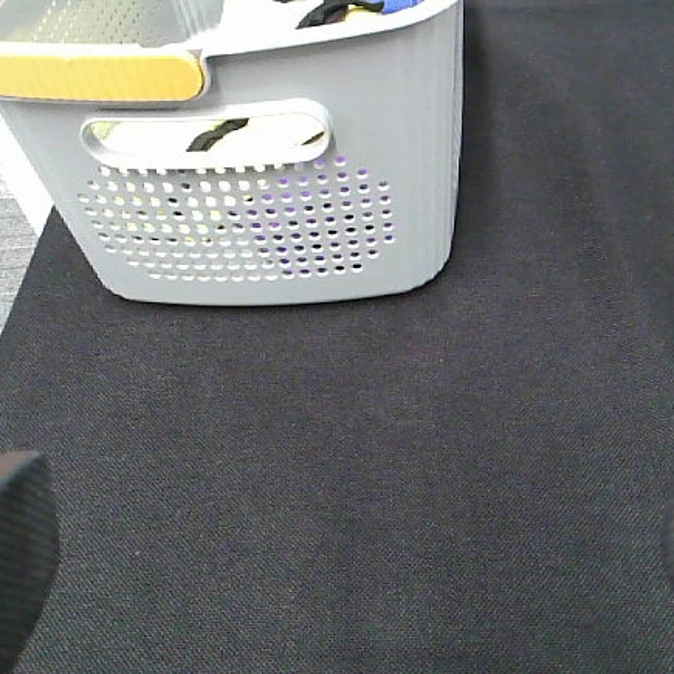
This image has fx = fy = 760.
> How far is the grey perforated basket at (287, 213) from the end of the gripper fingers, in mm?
295 mm.
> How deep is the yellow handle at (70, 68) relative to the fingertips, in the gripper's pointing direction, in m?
0.245 m ahead.
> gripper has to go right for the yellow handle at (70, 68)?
nope
